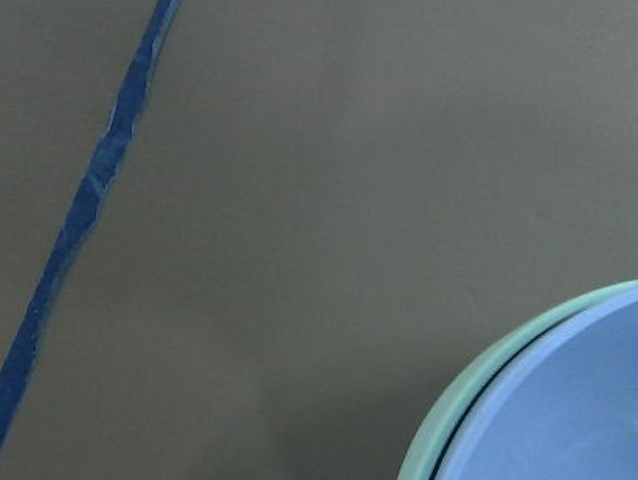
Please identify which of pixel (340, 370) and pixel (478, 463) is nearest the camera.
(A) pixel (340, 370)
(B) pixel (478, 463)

B

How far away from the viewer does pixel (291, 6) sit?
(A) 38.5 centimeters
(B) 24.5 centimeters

B

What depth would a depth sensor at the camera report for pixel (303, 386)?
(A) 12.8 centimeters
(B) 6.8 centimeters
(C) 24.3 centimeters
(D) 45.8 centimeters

C

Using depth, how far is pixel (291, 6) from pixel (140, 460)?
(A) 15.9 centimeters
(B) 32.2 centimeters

A

